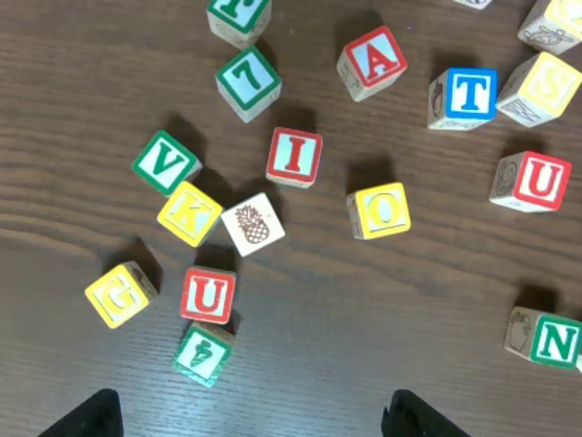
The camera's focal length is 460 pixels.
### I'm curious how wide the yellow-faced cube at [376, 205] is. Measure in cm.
3.4 cm

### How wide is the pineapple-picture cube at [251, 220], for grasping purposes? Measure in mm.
30 mm

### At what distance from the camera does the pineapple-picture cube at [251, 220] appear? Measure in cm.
27.8 cm

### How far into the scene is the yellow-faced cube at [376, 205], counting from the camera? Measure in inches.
10.9 in

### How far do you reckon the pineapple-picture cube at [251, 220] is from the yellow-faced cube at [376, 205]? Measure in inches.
3.0 in

